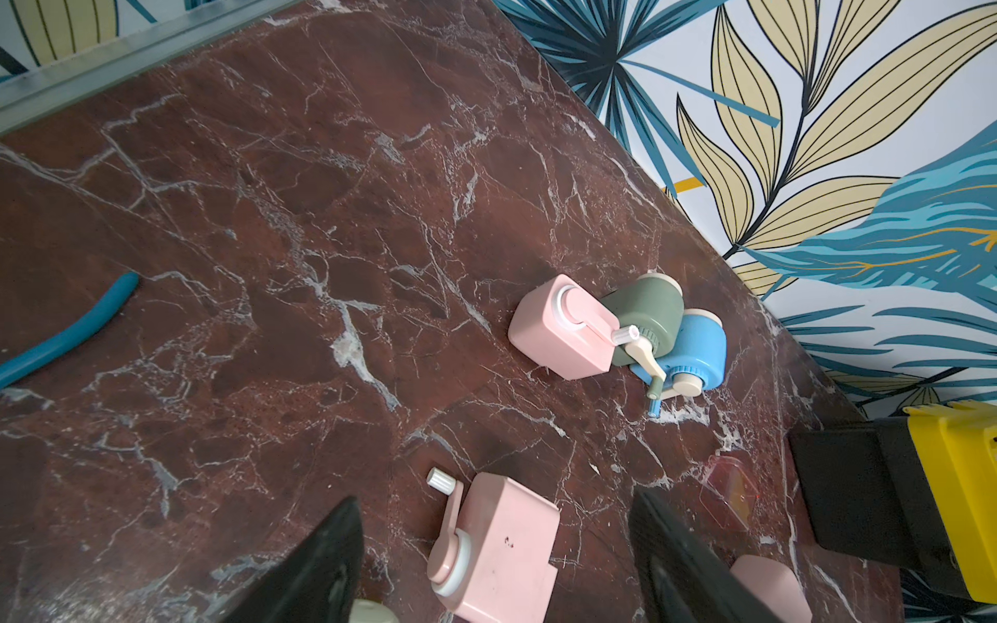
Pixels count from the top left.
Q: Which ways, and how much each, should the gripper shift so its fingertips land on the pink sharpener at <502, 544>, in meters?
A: 0.00 meters right, 0.14 meters down, 0.07 meters forward
